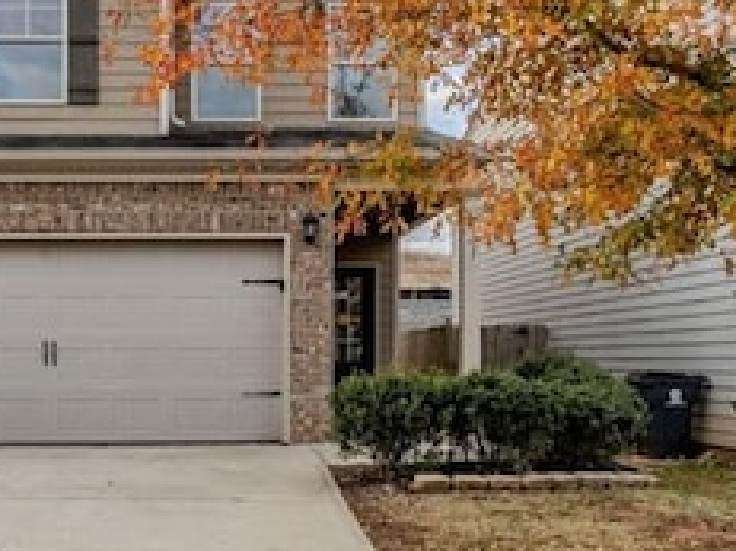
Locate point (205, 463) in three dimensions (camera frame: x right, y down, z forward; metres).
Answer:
(-1.59, 1.83, 9.31)

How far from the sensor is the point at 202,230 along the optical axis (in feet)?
35.0

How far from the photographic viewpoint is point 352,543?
6211 mm

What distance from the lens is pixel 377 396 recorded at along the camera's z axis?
871 cm

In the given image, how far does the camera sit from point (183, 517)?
22.0 ft

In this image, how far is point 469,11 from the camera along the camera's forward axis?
4.52 metres

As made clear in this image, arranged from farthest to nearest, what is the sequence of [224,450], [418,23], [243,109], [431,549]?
[243,109], [224,450], [431,549], [418,23]

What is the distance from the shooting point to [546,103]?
4.69 metres

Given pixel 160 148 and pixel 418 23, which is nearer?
pixel 418 23

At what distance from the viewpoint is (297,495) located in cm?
777

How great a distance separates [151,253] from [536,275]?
777cm

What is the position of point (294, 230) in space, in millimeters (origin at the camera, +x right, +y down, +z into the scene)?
(-845, -470, 10857)

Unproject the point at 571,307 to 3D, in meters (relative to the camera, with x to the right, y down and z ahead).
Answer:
(2.95, 0.52, 15.28)

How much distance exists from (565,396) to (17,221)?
5.91 metres

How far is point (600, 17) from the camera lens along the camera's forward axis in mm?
4403

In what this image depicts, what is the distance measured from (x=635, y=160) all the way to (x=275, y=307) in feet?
22.1

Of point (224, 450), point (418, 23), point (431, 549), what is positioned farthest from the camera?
point (224, 450)

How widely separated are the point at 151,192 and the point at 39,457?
308cm

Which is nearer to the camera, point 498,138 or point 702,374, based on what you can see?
point 498,138

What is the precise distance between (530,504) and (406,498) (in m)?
0.97

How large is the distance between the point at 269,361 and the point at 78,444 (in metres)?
2.30

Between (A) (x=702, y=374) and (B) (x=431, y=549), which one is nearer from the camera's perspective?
(B) (x=431, y=549)

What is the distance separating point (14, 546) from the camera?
570 cm
